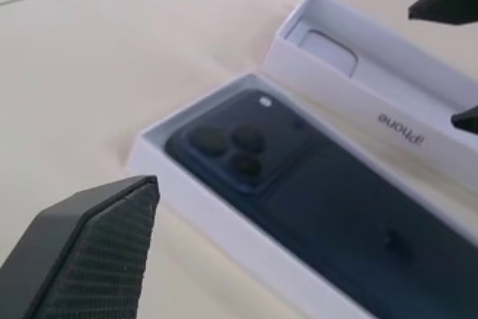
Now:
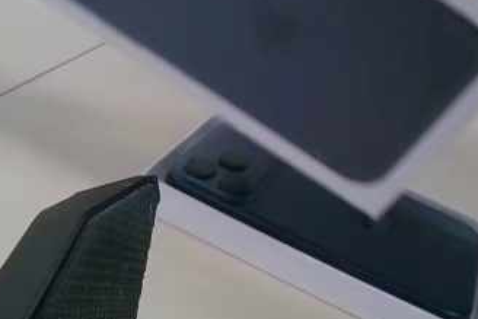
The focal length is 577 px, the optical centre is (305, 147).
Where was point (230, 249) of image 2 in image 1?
[225, 246]
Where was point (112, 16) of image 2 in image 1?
moved
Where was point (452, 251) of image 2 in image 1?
out of view
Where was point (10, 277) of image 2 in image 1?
on the gripper
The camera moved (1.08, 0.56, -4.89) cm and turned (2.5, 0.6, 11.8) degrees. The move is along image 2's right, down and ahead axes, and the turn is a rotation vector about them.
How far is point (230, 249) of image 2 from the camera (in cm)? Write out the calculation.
In image 1: (225, 246)
Lens distortion: small
Without the rotation = (225, 246) rotated by (-2.5, -0.6, -11.8) degrees = (243, 287)
Disparity in y = 287 - 249 = 38 px
Pixels from centre = 287 - 147 = 140 px
Depth = (focal length * move down - pixels from centre * move ahead) / disparity = (577 * 0.56 - 140 * (-4.89)) / 38 = (323.12 - (-684.6)) / 38 = 1007.72 / 38 = 26.5 cm
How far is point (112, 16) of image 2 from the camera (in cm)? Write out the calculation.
In image 1: it moved, so can't triangulate
Depth by eye ~ 18.5 cm
